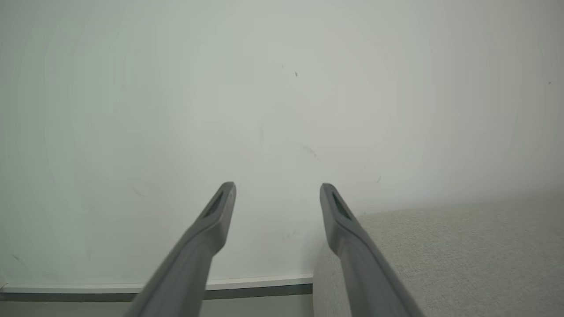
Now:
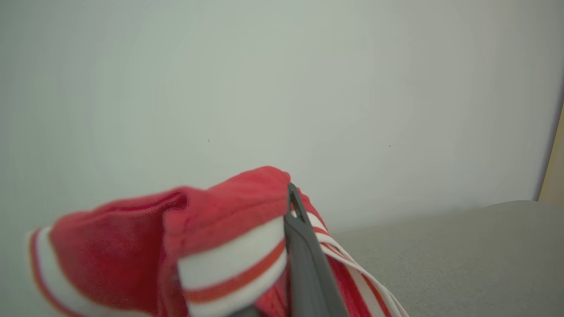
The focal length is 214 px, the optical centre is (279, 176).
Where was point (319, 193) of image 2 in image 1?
[434, 139]
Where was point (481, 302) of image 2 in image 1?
out of view
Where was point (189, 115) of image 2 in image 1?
[267, 28]
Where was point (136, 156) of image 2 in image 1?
[205, 89]
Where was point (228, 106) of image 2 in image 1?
[319, 11]
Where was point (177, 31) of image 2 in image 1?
out of view
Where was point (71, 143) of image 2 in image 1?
[133, 74]
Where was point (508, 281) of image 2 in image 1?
out of view
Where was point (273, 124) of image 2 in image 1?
[380, 36]
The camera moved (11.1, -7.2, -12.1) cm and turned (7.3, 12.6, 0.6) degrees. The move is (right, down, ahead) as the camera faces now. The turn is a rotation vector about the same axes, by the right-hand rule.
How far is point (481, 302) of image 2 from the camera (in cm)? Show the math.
Same point in image 1: out of view, so can't triangulate
Estimated depth ≈ 31.4 cm
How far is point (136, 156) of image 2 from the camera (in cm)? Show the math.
Same point in image 1: (205, 89)
Lens distortion: small
Corrected for the turn = (205, 89) rotated by (-7.3, -12.6, -0.6) degrees = (151, 113)
Parallax in y = 113 - 156 = -43 px
Pixels from centre = 113 - 176 = -63 px
Depth = (focal length * move down - pixels from centre * move ahead) / parallax = (214 * (-7.2) - (-63) * (-12.1)) / (-43) = (-1540.8 - 762.3) / (-43) = -2303.1 / (-43) = 53.6 cm
